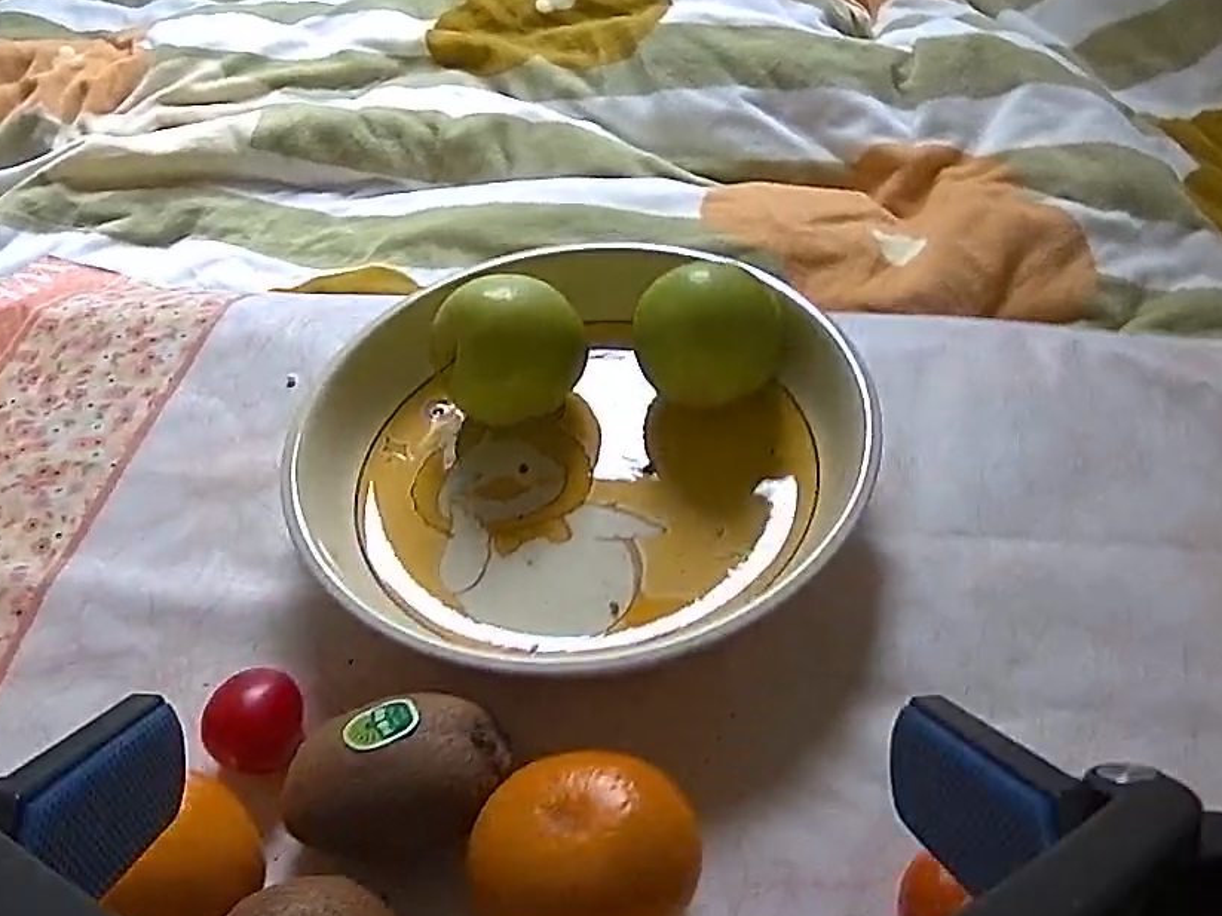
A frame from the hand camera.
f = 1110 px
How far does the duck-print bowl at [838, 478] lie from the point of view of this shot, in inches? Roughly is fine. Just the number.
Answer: 14
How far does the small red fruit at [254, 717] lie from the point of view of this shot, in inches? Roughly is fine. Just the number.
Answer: 13
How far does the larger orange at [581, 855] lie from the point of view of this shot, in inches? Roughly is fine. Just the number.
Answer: 10
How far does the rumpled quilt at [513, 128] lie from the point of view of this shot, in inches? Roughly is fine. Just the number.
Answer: 36
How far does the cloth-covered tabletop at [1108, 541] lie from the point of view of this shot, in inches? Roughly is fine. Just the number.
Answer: 13
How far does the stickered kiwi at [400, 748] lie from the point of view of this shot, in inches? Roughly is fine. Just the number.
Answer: 11
